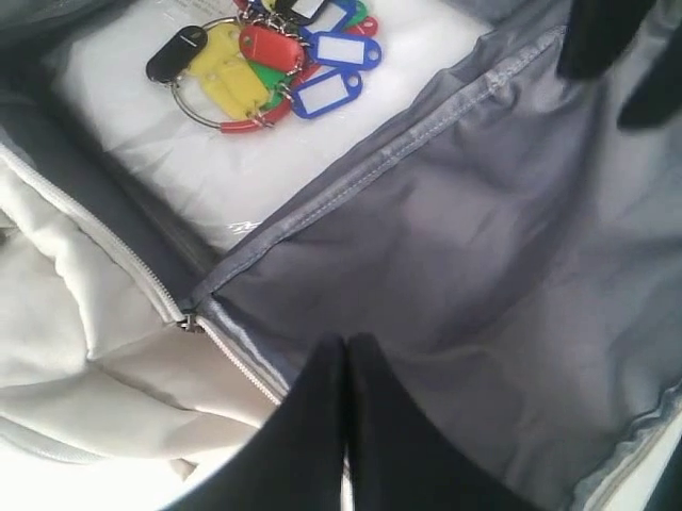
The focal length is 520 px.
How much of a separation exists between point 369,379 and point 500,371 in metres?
0.249

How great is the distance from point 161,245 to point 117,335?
74 mm

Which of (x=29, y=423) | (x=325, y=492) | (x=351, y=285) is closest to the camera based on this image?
(x=325, y=492)

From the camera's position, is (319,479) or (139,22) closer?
(319,479)

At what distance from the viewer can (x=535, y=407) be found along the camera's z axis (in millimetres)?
315

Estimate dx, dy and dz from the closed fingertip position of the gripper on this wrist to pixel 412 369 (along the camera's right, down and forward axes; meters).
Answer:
(0.039, 0.045, 0.174)

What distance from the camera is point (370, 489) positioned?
2.57 inches

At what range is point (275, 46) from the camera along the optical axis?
0.326 metres

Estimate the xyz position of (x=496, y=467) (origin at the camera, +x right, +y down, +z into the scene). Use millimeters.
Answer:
(90, 136, 305)

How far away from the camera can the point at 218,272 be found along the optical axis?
0.260 metres

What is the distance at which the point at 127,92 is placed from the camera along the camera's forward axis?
332 millimetres

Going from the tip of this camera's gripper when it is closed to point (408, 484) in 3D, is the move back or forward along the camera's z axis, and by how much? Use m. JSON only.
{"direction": "back", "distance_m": 0.056}

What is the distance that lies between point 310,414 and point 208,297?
178mm

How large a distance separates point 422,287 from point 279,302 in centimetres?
8.1

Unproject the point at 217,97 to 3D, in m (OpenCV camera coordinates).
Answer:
(-0.076, -0.084, 0.329)

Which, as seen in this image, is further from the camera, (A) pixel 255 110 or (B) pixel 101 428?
(A) pixel 255 110

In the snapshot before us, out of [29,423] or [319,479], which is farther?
[29,423]

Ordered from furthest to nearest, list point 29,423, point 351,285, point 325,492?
point 351,285 → point 29,423 → point 325,492

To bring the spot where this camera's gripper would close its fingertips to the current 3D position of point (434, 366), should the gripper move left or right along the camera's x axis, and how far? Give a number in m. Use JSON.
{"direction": "right", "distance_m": 0.053}

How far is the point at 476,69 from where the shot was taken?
0.321 metres

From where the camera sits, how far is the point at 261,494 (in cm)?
6.1

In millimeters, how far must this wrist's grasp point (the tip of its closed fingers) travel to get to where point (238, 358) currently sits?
134

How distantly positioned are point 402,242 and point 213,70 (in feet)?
0.530

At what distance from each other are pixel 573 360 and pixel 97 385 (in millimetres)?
267

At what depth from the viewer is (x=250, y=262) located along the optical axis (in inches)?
10.53

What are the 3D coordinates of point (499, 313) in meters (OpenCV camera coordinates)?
(0.096, 0.049, 0.317)

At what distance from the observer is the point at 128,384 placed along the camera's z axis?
0.734 feet
